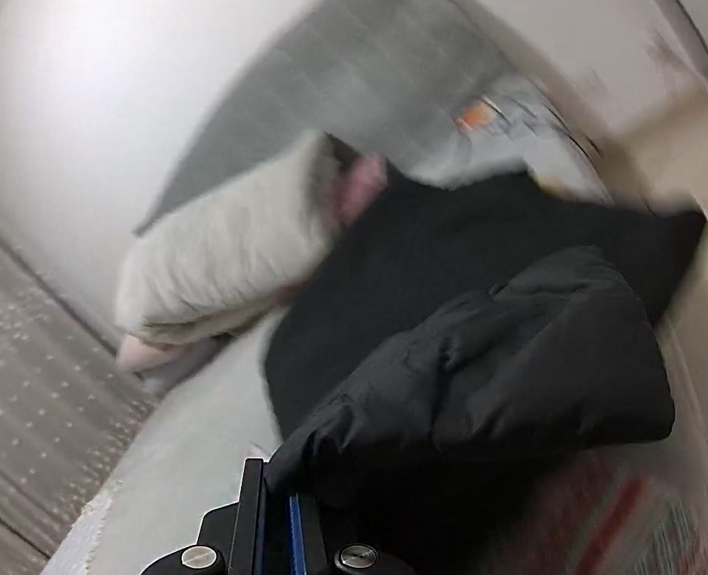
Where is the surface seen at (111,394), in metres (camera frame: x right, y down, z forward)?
(-1.482, 0.633, 2.364)

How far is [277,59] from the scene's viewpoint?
149.4cm

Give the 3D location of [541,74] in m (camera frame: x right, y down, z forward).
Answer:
(0.706, -0.796, 1.387)

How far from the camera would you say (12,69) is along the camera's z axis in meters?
1.72

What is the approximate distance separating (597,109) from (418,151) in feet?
2.44

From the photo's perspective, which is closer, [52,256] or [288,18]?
[288,18]

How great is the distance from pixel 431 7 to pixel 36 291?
8.835 ft

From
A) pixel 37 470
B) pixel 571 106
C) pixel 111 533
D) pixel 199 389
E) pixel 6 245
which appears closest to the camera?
pixel 111 533

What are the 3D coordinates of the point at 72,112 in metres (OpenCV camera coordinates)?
(-1.391, -0.979, 1.828)

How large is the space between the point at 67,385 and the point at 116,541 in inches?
75.43

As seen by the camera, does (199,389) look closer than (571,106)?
Yes

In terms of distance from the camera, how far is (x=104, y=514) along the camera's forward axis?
89.8cm

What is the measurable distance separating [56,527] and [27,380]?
0.88m

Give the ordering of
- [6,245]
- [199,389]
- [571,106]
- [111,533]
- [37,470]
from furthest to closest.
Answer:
[6,245], [37,470], [571,106], [199,389], [111,533]

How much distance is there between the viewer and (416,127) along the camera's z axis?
1.44 m

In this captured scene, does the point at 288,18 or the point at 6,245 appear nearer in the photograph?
the point at 288,18

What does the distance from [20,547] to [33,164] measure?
2183 mm

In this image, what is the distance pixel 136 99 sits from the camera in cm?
174.4

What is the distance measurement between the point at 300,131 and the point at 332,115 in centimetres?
14.9

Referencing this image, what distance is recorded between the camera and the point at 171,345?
1.51 metres

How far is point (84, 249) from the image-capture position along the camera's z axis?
2283 mm

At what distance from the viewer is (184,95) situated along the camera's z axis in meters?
1.70

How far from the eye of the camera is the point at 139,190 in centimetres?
200.3
